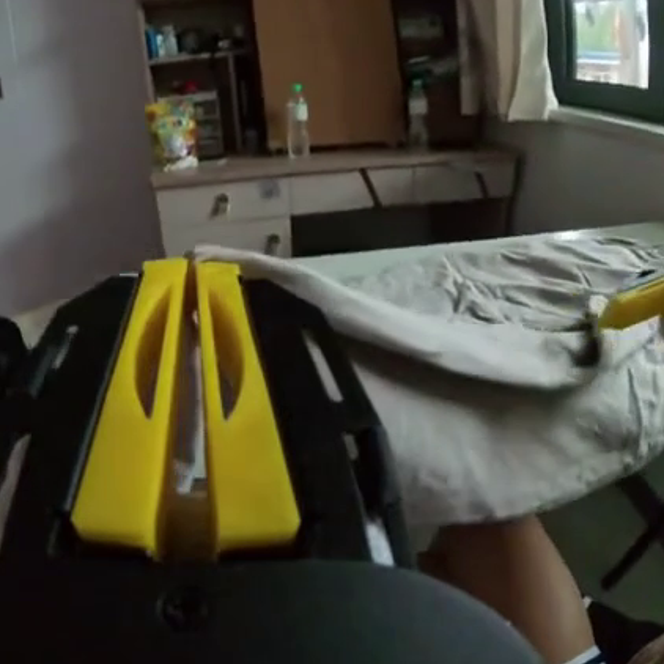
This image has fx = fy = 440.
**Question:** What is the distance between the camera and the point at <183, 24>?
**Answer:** 134 centimeters

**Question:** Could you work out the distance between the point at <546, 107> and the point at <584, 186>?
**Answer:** 28 centimeters

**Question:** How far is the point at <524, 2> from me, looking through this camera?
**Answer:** 110 centimeters

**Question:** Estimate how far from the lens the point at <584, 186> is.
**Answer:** 130 centimeters

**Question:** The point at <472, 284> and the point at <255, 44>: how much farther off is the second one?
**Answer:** 64 centimeters

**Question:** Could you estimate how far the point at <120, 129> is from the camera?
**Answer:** 152 centimeters

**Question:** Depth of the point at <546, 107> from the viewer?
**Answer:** 131 centimeters

